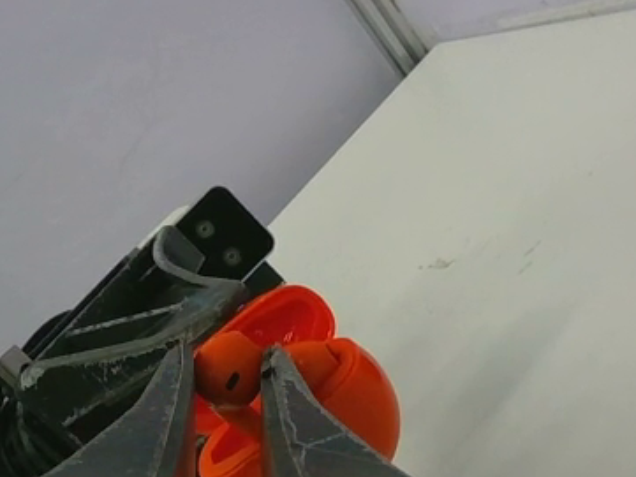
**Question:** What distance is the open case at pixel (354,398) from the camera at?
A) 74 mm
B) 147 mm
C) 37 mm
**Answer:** B) 147 mm

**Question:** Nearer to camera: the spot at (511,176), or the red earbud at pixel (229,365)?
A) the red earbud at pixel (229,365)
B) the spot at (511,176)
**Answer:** A) the red earbud at pixel (229,365)

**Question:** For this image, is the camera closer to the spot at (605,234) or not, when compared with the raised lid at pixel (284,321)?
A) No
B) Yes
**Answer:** A) No

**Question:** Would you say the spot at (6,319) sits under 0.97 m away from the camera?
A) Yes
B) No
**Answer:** A) Yes

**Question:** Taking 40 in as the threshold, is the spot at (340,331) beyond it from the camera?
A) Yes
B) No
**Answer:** B) No

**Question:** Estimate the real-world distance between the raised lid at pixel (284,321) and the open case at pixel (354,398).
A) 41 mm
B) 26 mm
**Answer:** B) 26 mm

